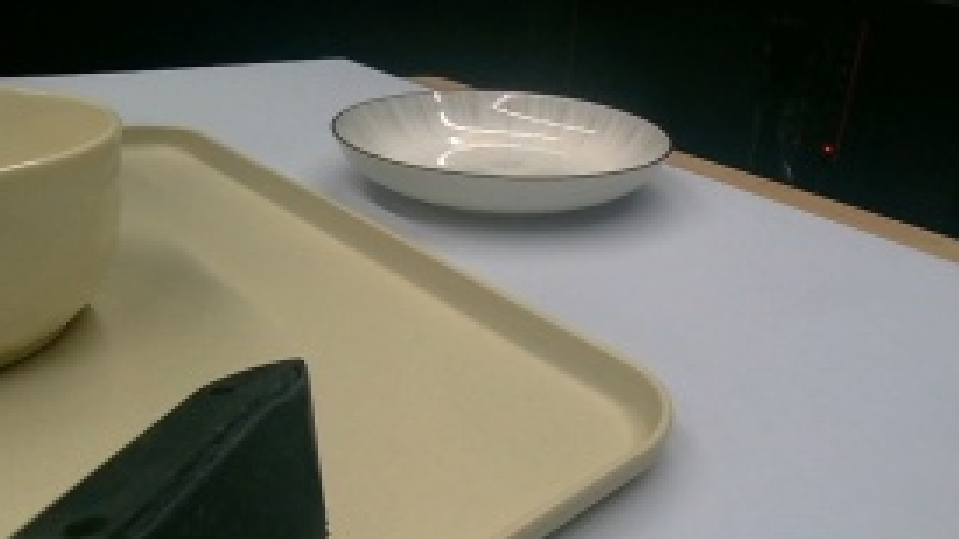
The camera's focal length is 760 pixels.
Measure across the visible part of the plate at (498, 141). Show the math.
Real size ≈ 16.2 cm
Edges: (344, 150), (670, 150)
Apparent size = 670 − 344 = 326 px
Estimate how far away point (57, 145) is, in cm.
25.6
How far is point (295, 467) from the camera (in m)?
0.081
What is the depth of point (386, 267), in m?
0.301
